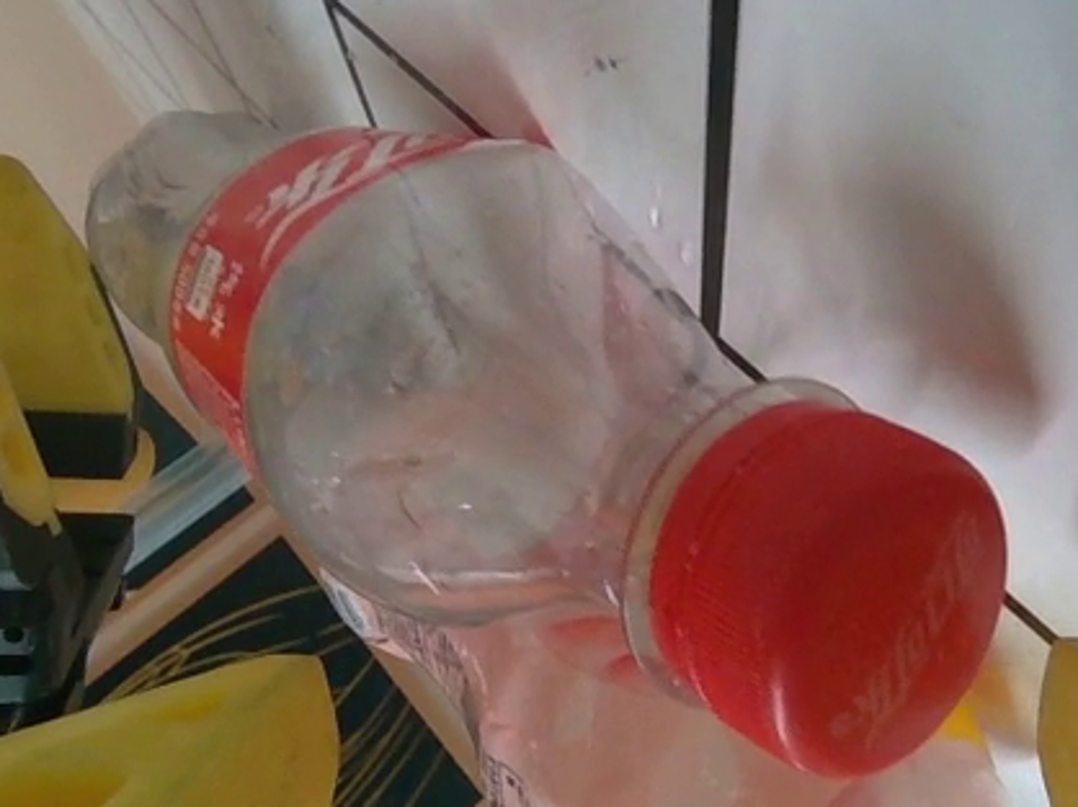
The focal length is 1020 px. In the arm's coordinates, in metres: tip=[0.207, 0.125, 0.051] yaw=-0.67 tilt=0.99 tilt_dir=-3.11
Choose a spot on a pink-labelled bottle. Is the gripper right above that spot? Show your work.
Pink-labelled bottle: pixel (491, 418)
Spot straight below the gripper: (700, 684)
Offset right in the image ~ -0.041 m
Offset up in the image ~ -0.012 m (measured in the arm's xy plane; from this camera angle, the point appears above the landing spot)
Image right, in the arm's axes = (cos(yaw), sin(yaw)) = (cos(-0.67), sin(-0.67)) = (0.784, -0.621)
Image up, in the arm's axes = (-sin(yaw), cos(yaw)) = (0.621, 0.784)
Move = offset right * image right + offset up * image up = -0.041 * (0.784, -0.621) + (-0.012) * (0.621, 0.784) = (-0.040, 0.016) m
New position = tip + move = (0.207, 0.125) + (-0.040, 0.016) = (0.167, 0.141) m
Distance to move = sqrt((-0.040)**2 + 0.016**2) = 0.043 m
Lined up (within 0.02 m)? 0.043 >= 0.02, so no
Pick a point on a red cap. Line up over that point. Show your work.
Red cap: pixel (829, 553)
Spot straight below the gripper: (700, 684)
Offset right in the image ~ 0.002 m
Offset up in the image ~ 0.017 m
Image right, in the arm's axes = (cos(yaw), sin(yaw)) = (cos(-0.67), sin(-0.67)) = (0.784, -0.621)
Image up, in the arm's axes = (-sin(yaw), cos(yaw)) = (0.621, 0.784)
Move = offset right * image right + offset up * image up = 0.002 * (0.784, -0.621) + 0.017 * (0.621, 0.784) = (0.012, 0.012) m
New position = tip + move = (0.207, 0.125) + (0.012, 0.012) = (0.219, 0.137) m
Distance to move = sqrt(0.012**2 + 0.012**2) = 0.017 m
Already lined up (within 0.02 m)? 0.017 < 0.02, so yes
